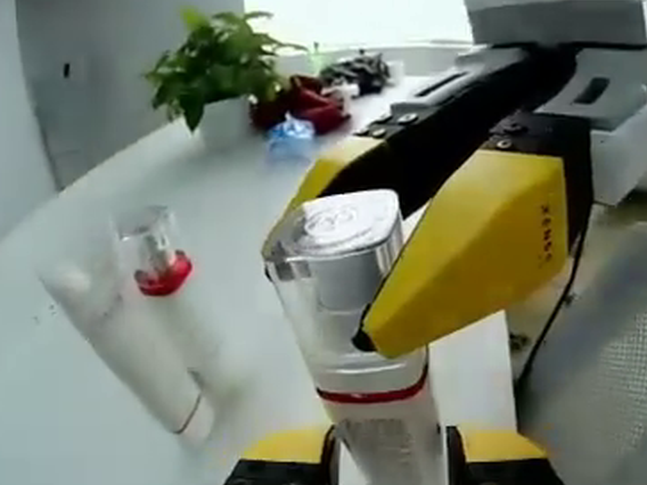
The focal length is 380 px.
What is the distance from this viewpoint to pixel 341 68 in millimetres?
1322

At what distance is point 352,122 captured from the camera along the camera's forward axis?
97.1cm

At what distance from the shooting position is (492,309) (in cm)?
6.8

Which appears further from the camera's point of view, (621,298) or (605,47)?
(621,298)

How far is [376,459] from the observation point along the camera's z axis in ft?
0.311

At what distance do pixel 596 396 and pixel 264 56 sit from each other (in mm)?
937

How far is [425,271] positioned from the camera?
2.43 inches

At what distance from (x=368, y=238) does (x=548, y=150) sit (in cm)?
4.2

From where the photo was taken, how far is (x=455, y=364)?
293 millimetres

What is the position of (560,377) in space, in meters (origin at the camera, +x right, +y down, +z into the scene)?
(0.175, 0.100, 0.228)

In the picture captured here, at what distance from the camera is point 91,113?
2.485 m

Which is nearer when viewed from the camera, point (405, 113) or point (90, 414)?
point (405, 113)

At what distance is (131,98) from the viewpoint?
238.4cm

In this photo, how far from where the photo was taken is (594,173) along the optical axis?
2.80 inches

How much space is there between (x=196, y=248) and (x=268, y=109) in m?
0.554

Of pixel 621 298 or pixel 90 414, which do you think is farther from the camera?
pixel 90 414

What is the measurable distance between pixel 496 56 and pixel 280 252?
117 millimetres

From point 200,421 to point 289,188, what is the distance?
45.6 cm

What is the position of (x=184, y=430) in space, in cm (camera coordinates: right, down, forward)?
(-10.9, 13.6, 24.3)

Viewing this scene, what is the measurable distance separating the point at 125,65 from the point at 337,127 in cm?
223.1

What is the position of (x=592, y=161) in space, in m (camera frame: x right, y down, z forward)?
(0.061, -0.020, 0.070)

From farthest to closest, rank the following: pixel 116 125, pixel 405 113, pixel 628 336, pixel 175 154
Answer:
pixel 116 125 > pixel 175 154 > pixel 628 336 > pixel 405 113

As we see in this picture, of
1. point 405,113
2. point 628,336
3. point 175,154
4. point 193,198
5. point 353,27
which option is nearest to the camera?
point 405,113
